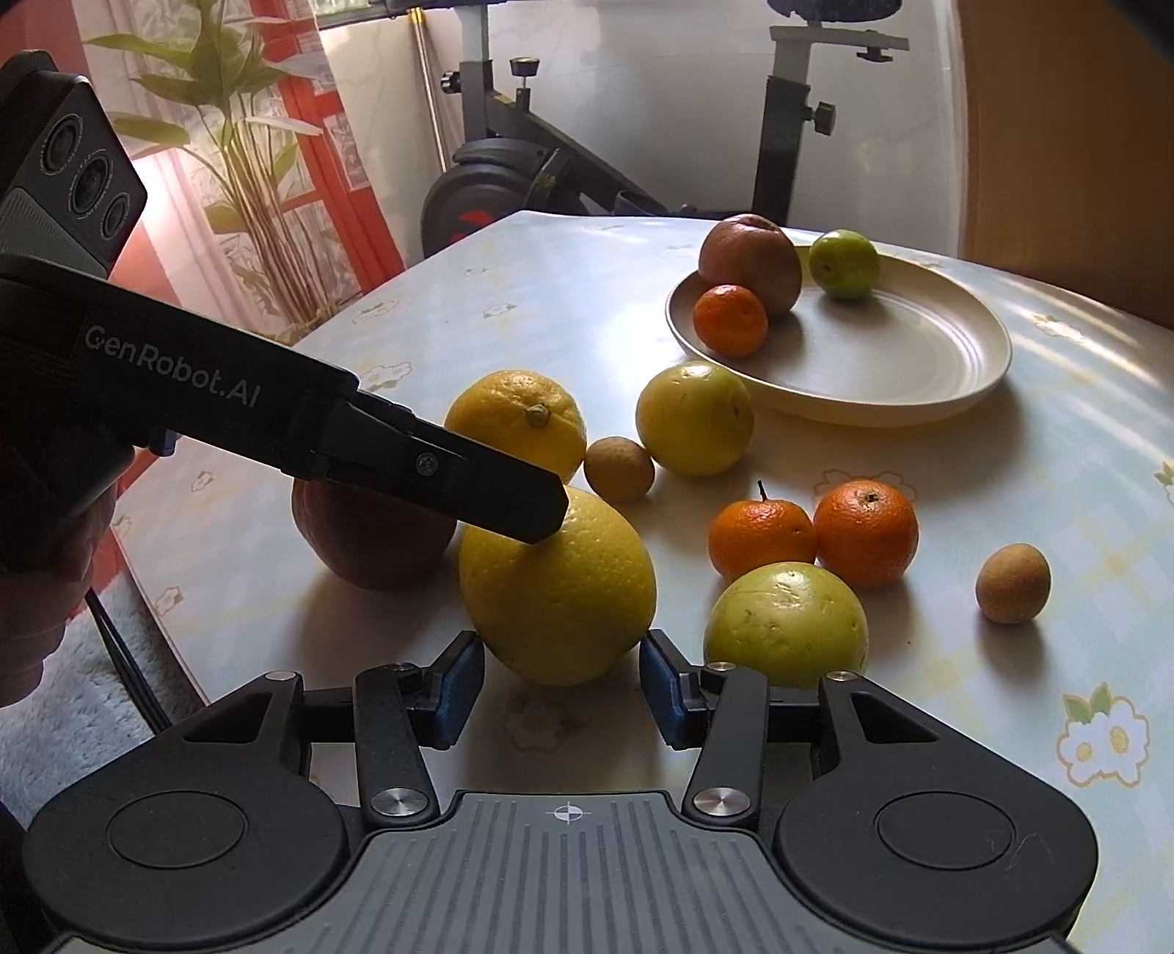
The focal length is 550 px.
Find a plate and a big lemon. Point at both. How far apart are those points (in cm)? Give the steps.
Plate: at (915, 352), depth: about 24.7 cm
Big lemon: at (556, 607), depth: about 12.3 cm
Gap in the image plane: about 22.4 cm
Depth gap = 24.7 - 12.3 = 12.4 cm
Total distance = sqrt(gap in the image plane^2 + depth gap^2) = sqrt(22.4^2 + 12.4^2) = 25.6 cm
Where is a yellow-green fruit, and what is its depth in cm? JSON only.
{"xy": [789, 621], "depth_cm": 12.5}
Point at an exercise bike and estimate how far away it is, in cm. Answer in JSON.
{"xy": [515, 160], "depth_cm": 87.3}
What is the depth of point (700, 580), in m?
0.189
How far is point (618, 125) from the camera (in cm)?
98.7
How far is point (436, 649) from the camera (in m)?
0.192
